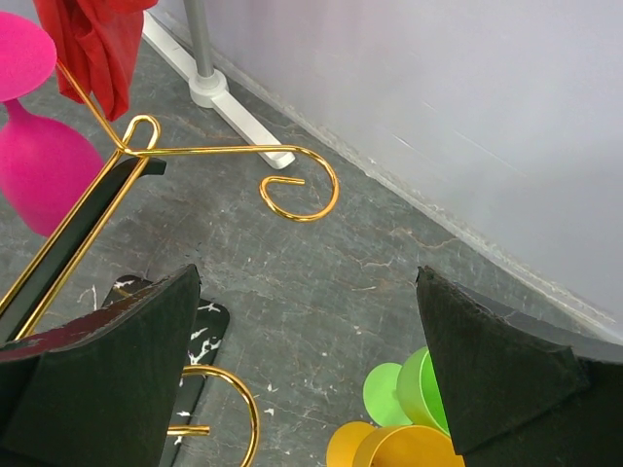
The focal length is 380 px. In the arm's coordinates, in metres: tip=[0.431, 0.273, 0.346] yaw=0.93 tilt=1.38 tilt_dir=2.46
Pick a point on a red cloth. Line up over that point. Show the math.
Red cloth: at (95, 33)
Spot straight below the gripper: (255, 381)
Gap right in the image: about -0.152 m
Gap up in the image: about 0.219 m
Image right, in the arm's axes = (cos(yaw), sin(yaw)) = (cos(0.93), sin(0.93)) = (0.598, 0.802)
Image up, in the arm's axes = (-sin(yaw), cos(yaw)) = (-0.802, 0.598)
Move = gap right * image right + gap up * image up = -0.152 * (0.598, 0.802) + 0.219 * (-0.802, 0.598) = (-0.267, 0.009) m
Goal = tip + move = (0.431, 0.273) + (-0.267, 0.009) = (0.164, 0.282) m
Length of the move = sqrt((-0.267)^2 + 0.009^2) = 0.267 m
Lined up before the move (within 0.02 m)? 0.267 >= 0.02, so no
